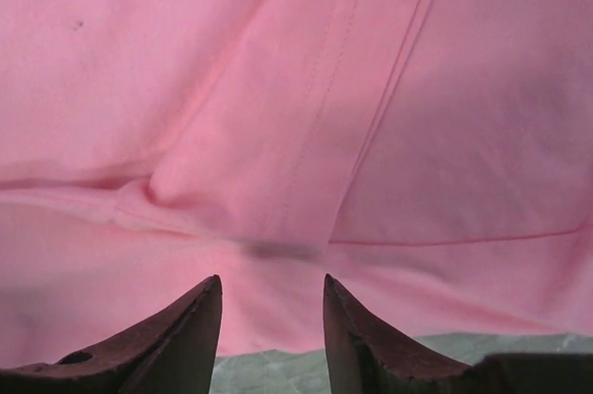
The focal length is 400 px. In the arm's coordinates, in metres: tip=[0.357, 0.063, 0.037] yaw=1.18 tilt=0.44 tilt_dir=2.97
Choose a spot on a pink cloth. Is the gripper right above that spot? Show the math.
Pink cloth: pixel (402, 145)
Spot straight below the gripper: (279, 255)
Offset right in the picture ≈ 0.046 m
Offset up in the picture ≈ 0.048 m
Picture right, in the arm's axes = (cos(yaw), sin(yaw)) = (cos(1.18), sin(1.18)) = (0.381, 0.925)
Picture up, in the arm's axes = (-sin(yaw), cos(yaw)) = (-0.925, 0.381)
Move = offset right × picture right + offset up × picture up = 0.046 × (0.381, 0.925) + 0.048 × (-0.925, 0.381) = (-0.027, 0.061) m
Target = tip + move = (0.357, 0.063) + (-0.027, 0.061) = (0.330, 0.124) m
Distance to move = √((-0.027)² + 0.061²) = 0.067 m
Lined up (within 0.02 m)? 0.067 ≥ 0.02, so no
